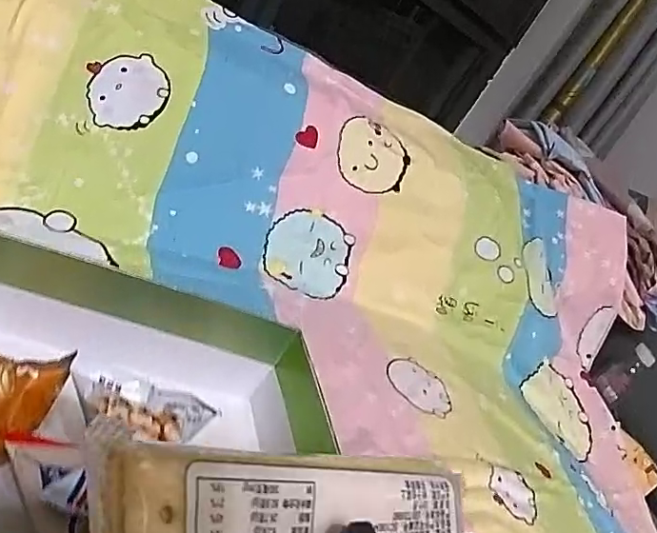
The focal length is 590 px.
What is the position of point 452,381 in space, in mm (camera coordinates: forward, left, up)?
(612, -135, -119)

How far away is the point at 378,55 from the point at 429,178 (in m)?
0.893

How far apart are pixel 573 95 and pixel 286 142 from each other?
3.386 feet

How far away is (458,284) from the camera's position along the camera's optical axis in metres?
0.698

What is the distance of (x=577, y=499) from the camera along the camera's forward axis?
1.926 feet

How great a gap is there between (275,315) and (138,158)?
0.188 meters

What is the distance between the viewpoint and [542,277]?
2.496 feet

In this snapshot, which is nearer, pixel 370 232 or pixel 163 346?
pixel 163 346

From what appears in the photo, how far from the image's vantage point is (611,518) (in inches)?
24.07

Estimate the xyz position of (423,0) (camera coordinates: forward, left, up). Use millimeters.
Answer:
(1293, -242, 645)

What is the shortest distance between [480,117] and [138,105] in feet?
4.037

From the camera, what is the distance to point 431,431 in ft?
1.660

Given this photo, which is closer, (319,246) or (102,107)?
(102,107)

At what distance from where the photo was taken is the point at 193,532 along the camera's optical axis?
3.60 inches

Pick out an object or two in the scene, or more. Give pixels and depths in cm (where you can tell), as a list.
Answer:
- clear snack bag (137, 418)
- cracker pack (271, 531): 10.2 cm

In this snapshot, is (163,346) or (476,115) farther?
(476,115)

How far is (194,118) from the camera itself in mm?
524

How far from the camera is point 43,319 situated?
32.3cm
